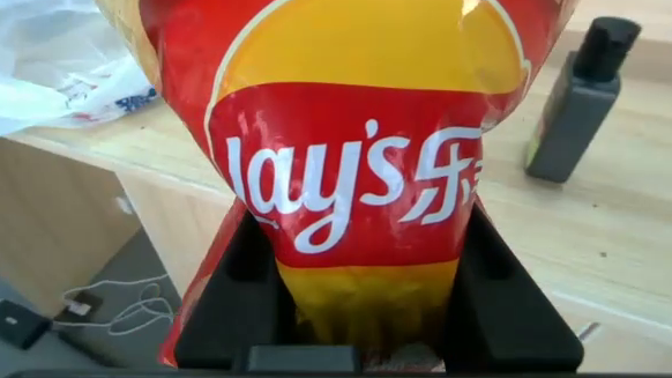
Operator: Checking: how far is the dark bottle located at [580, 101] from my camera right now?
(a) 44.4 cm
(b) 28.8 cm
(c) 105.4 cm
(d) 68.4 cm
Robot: (b) 28.8 cm
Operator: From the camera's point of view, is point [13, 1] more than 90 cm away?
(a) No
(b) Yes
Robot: (a) No
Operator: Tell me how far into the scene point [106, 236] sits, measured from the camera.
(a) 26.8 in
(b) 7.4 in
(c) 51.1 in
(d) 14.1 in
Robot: (c) 51.1 in
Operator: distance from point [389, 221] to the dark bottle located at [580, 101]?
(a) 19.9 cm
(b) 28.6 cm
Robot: (b) 28.6 cm
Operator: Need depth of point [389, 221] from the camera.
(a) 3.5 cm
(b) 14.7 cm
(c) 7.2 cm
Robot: (c) 7.2 cm
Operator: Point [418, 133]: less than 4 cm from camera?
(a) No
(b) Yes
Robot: (a) No
